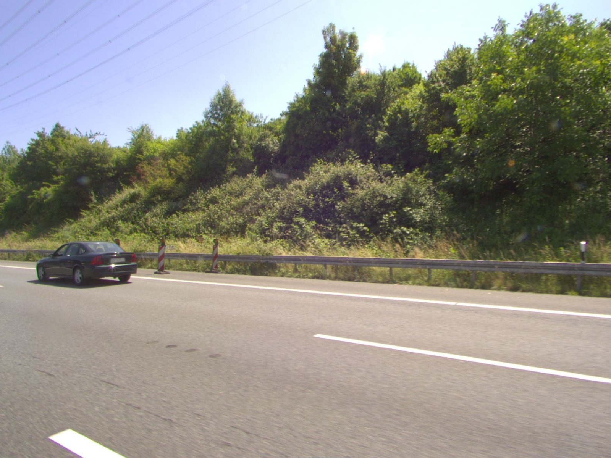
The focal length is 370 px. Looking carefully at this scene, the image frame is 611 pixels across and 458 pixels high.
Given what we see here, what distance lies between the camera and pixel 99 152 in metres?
38.4

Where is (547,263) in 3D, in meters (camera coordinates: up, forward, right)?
(-0.95, 10.69, 7.03)

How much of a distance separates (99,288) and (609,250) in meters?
15.1

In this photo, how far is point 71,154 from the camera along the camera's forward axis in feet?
124

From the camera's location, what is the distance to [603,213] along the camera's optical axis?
1326cm

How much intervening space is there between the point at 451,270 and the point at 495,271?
1.24m

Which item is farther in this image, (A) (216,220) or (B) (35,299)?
(A) (216,220)

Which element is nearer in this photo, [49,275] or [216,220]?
[49,275]

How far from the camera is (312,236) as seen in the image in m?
17.6

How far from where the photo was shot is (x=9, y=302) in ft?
29.8

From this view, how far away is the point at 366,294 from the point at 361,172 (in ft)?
38.3

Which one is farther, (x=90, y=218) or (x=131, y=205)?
(x=90, y=218)

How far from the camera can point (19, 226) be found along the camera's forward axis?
136 ft

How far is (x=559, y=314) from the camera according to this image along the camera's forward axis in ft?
23.7

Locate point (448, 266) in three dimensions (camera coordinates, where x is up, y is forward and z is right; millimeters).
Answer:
(-1141, 11680, 4530)

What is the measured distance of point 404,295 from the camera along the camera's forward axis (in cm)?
974

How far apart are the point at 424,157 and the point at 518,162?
17.2ft

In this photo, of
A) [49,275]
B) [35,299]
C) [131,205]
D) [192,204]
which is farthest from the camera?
[131,205]

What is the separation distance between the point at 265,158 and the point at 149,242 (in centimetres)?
1077

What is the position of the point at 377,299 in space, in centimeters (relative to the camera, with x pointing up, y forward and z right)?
(-167, 917, 177)

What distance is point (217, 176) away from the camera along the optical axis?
1207 inches

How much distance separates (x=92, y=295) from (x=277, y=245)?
751cm

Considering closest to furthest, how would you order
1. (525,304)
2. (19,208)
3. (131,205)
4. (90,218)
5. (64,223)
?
1. (525,304)
2. (131,205)
3. (90,218)
4. (64,223)
5. (19,208)
